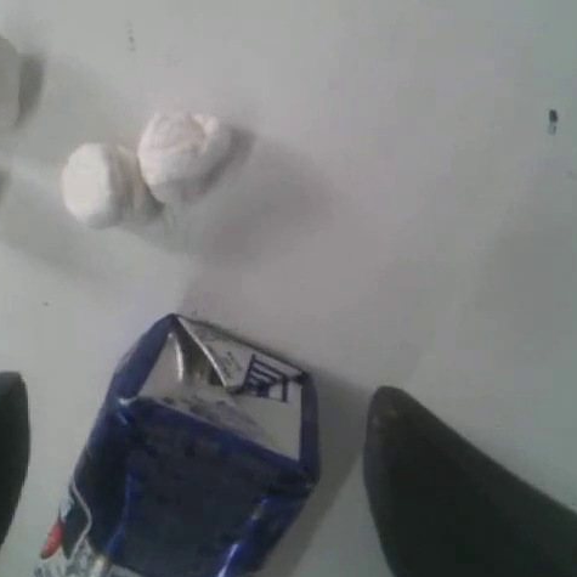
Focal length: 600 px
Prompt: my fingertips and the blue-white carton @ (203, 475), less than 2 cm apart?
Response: Yes.

